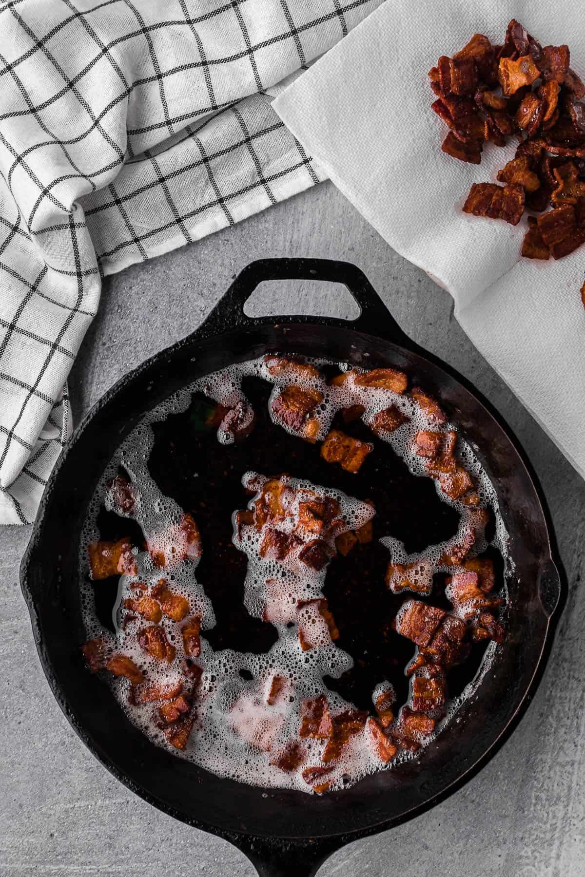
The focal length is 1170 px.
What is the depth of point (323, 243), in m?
0.733
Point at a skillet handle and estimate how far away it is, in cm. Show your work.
Location: (302, 271)
Edge pixels: (222, 297), (381, 301)
Size in the image = sqrt((381 - 222)^2 + (301 - 297)^2) = 159 px
True size: about 9.0 cm
Depth = focal length * true size / size in the image = 1170 * 9.0 / 159 = 66.2 cm
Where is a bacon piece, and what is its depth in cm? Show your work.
Location: (496, 201)
Edge pixels: (467, 198), (523, 204)
Size in the image = sqrt((523 - 467)^2 + (204 - 198)^2) = 56 px
True size: about 3.3 cm
Depth = focal length * true size / size in the image = 1170 * 3.3 / 56 = 68.9 cm
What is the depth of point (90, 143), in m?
0.699
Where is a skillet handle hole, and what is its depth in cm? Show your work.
Location: (302, 299)
Edge pixels: (248, 298), (357, 302)
Size in the image = sqrt((357 - 248)^2 + (302 - 298)^2) = 109 px
True size: about 6.8 cm
Depth = focal length * true size / size in the image = 1170 * 6.8 / 109 = 73.0 cm
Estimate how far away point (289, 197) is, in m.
0.730
